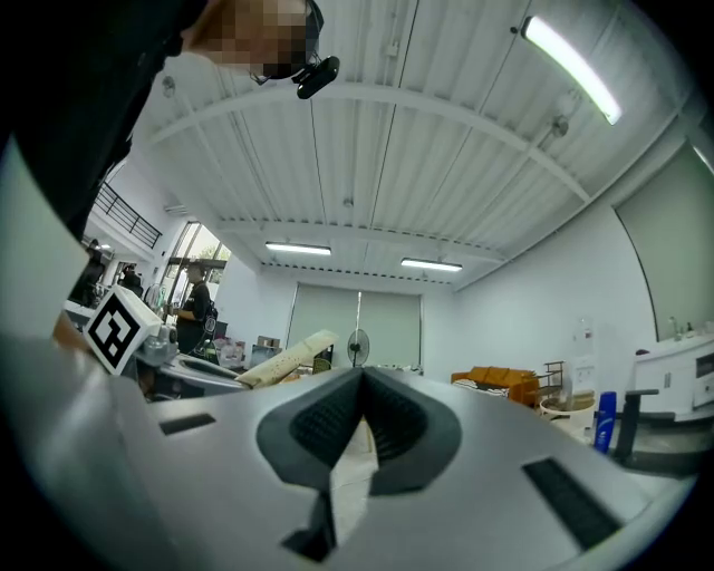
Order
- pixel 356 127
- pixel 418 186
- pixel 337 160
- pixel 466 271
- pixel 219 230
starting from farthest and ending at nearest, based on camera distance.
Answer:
pixel 466 271 > pixel 219 230 > pixel 418 186 > pixel 337 160 > pixel 356 127

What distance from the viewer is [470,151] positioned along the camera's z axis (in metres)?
1.268

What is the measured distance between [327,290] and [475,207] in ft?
12.497

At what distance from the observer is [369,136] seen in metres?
1.317

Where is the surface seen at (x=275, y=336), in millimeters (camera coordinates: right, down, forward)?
(-2271, 1420, 4083)

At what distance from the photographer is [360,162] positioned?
5.245ft

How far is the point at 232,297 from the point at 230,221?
260.0 cm

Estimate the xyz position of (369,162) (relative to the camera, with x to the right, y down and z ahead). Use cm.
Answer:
(10.1, -130.9, 159.5)

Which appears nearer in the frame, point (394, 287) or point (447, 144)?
point (447, 144)

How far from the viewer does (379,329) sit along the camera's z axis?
4.361 meters

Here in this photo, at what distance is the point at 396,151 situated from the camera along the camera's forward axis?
4.712ft

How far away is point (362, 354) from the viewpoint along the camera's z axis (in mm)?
3788

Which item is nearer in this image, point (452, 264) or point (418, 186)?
point (418, 186)

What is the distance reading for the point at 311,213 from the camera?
246.2 centimetres

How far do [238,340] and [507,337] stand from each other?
647.7 cm

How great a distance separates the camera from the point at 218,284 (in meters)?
4.626

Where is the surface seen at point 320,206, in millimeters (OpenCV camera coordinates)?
(-585, -1120, 2318)

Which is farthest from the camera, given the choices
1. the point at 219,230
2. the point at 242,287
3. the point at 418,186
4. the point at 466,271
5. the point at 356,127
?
the point at 242,287

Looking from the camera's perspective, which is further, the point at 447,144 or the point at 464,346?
the point at 464,346

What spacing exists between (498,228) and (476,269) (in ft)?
5.297

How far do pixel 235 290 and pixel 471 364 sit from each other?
6702 mm

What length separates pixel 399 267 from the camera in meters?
3.959

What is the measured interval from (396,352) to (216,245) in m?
6.978
